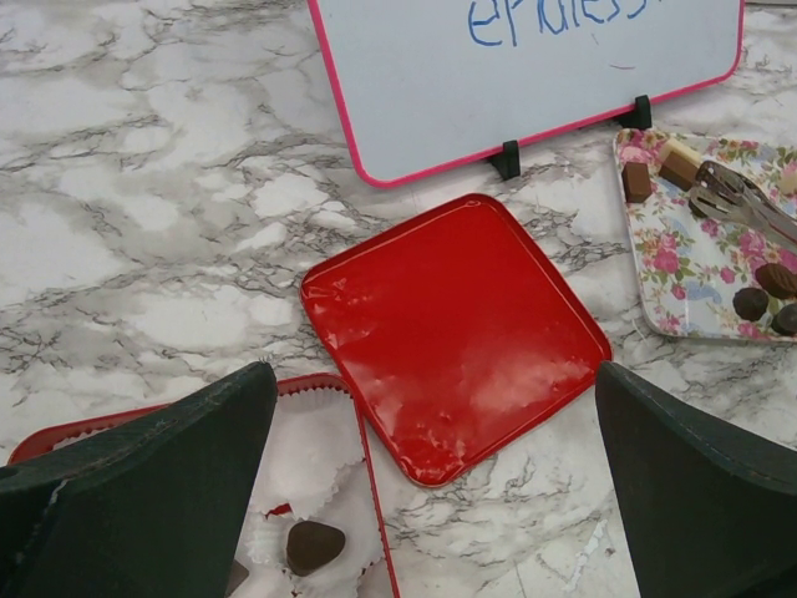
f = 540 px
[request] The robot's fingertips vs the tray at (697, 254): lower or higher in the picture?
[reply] lower
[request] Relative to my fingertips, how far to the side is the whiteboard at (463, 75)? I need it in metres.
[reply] 0.013 metres to the right
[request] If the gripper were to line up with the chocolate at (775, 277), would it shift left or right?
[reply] right
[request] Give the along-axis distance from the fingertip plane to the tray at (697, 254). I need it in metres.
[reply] 0.259 metres
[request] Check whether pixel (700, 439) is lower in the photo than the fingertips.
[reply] yes
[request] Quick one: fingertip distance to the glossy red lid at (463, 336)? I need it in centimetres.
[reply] 25.7 centimetres
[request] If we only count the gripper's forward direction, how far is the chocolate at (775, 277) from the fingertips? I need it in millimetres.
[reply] 234 millimetres
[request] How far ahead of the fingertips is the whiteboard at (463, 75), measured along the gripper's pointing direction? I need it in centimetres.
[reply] 33.2 centimetres
